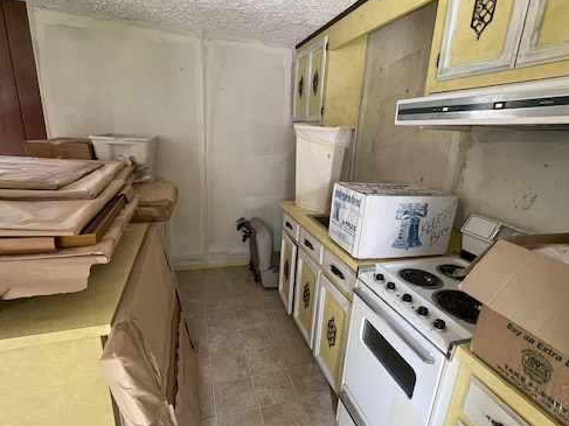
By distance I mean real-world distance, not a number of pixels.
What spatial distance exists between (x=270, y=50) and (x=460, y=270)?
2.59 meters

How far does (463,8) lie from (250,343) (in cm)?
219

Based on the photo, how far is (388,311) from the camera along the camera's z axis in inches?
42.8

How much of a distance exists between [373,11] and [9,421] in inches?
92.8

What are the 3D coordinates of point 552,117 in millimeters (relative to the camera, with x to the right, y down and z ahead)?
(679, -242, 713)

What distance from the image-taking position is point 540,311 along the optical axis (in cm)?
58

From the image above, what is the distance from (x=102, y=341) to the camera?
0.91 metres

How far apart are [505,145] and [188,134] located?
2.52m

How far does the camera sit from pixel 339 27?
6.87 ft

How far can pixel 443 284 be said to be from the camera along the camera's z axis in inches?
46.7

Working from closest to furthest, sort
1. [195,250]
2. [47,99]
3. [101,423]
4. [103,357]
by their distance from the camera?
[103,357] < [101,423] < [47,99] < [195,250]

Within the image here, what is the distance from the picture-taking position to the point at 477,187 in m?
1.40

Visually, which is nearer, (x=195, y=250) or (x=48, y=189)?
(x=48, y=189)

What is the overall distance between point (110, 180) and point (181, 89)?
5.75ft

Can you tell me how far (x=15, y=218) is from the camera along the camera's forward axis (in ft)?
2.81

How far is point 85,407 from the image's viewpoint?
94 centimetres

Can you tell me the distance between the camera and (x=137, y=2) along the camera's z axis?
2.20 metres

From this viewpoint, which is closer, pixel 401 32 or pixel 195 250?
pixel 401 32

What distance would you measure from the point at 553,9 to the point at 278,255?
249 centimetres

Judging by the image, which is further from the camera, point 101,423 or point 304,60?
point 304,60

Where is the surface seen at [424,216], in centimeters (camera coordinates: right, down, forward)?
(68, 2, 139)

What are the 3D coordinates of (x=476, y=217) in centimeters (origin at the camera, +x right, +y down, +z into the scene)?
(93, 2, 137)

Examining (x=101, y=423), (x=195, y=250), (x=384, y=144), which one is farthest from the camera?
(x=195, y=250)
